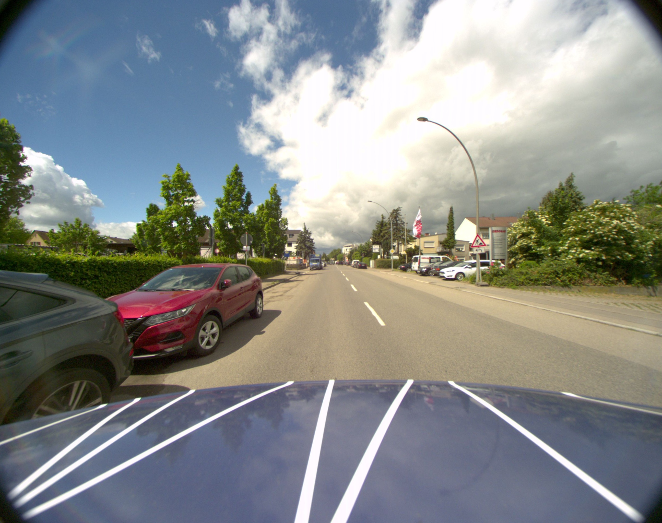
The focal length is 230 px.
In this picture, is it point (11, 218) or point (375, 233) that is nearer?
point (11, 218)

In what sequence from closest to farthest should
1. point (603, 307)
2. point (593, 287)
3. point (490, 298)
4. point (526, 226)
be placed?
point (603, 307), point (490, 298), point (593, 287), point (526, 226)

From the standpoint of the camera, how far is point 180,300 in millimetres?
4162

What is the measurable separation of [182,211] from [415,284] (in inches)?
558

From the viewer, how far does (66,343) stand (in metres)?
1.91

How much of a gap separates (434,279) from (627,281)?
9.89 m

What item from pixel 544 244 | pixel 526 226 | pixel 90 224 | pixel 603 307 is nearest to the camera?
pixel 603 307

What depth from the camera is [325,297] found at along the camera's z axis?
11.0 metres

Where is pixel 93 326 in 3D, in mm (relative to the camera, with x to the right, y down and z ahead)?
(-2232, 586, 2176)

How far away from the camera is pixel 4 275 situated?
486 cm

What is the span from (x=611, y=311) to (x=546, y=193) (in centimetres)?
3514

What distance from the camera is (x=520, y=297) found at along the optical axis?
9908 millimetres

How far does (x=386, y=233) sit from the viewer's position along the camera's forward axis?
53.4m

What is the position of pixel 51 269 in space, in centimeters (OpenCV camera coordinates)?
(-691, 14, 572)

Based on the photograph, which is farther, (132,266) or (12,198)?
(132,266)

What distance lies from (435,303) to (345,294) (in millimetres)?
4183

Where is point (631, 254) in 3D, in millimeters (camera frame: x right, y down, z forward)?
(15150, -486, 11759)

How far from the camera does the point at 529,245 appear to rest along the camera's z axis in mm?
16720

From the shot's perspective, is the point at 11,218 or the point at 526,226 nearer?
the point at 11,218

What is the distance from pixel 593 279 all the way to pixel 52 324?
61.2 ft

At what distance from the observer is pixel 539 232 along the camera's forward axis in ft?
46.8

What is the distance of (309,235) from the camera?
6722cm

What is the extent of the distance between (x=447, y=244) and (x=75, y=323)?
49004 millimetres
